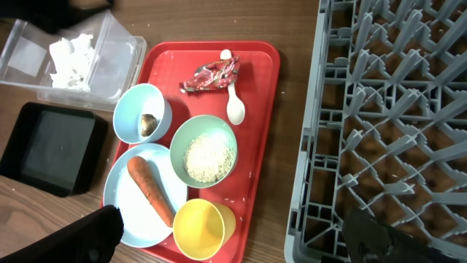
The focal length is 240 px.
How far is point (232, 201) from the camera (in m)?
0.388
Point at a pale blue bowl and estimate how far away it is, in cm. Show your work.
Location: (141, 101)
Opposite edges: (142, 84), (142, 142)
Size in pixels = 142 - 84 = 58 px
Real size ~ 11.2 cm
Distance from the camera = focal length * real size / size in pixels = 240 * 11.2 / 58 = 46.3 cm
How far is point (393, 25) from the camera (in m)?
0.364
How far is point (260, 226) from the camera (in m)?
0.365
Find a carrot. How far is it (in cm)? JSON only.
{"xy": [139, 165], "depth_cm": 42.7}
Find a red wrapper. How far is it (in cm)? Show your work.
Location: (216, 74)
Opposite edges: (180, 85), (238, 69)
Size in pixels = sqrt((238 - 180)**2 + (85 - 69)**2) = 60 px
Real size ~ 11.8 cm
Distance from the camera = focal length * real size / size in pixels = 240 * 11.8 / 60 = 47.2 cm
